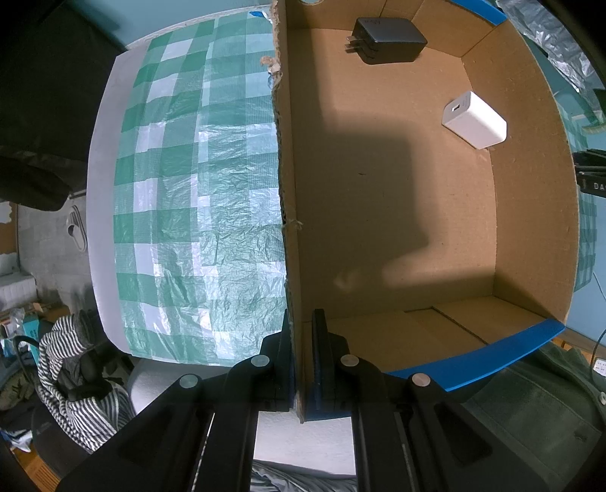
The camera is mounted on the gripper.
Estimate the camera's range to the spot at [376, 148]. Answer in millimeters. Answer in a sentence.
The range from the camera to the spot at [376, 148] is 175 mm.
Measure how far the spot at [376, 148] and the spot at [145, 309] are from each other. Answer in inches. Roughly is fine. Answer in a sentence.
The estimated distance from the spot at [145, 309] to the spot at [376, 148] is 10 in.
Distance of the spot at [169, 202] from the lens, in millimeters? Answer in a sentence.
Looking through the camera, the spot at [169, 202] is about 178 mm away.
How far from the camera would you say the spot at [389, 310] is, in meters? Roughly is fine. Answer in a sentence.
The camera sees the spot at [389, 310] at a depth of 0.19 m.
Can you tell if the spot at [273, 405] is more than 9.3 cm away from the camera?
no
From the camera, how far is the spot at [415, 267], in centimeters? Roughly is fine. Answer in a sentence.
Along the camera's viewing axis, the spot at [415, 267] is 19 cm out.
